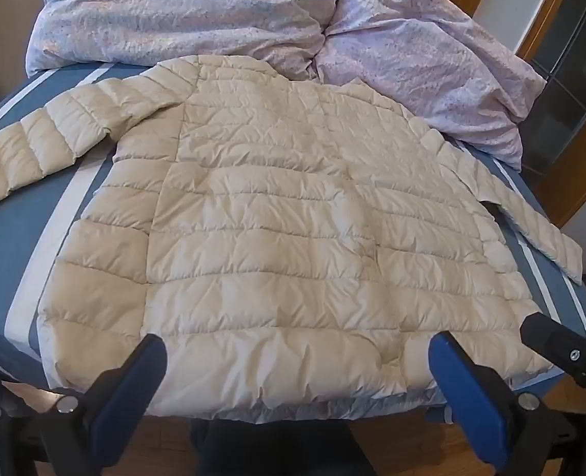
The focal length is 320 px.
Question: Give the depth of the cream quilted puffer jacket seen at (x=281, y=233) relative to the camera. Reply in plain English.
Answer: In this image, the depth of the cream quilted puffer jacket seen at (x=281, y=233) is roughly 27.3 centimetres.

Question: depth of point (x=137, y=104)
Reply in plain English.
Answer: The estimated depth of point (x=137, y=104) from the camera is 35.1 centimetres.

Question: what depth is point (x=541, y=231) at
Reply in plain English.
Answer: Along the camera's viewing axis, point (x=541, y=231) is 49.0 centimetres out.

